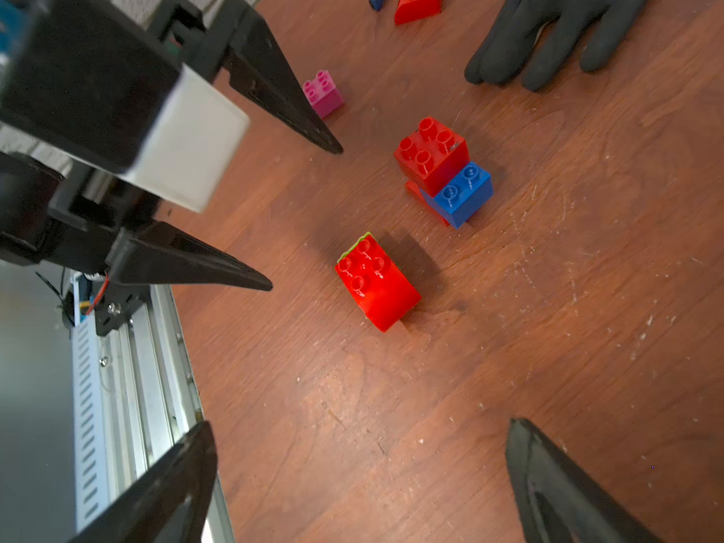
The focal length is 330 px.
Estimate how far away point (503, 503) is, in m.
0.162
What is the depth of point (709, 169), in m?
0.175
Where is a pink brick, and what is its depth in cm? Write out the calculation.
Pixel: (323, 94)
Opposite edges: (314, 78), (333, 112)
Apparent span = sqrt((333 - 314)**2 + (112 - 78)**2) = 39 px
True span ~ 3.7 cm
Distance = focal length * true span / apparent span = 330 * 3.7 / 39 = 31.3 cm
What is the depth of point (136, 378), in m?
0.310
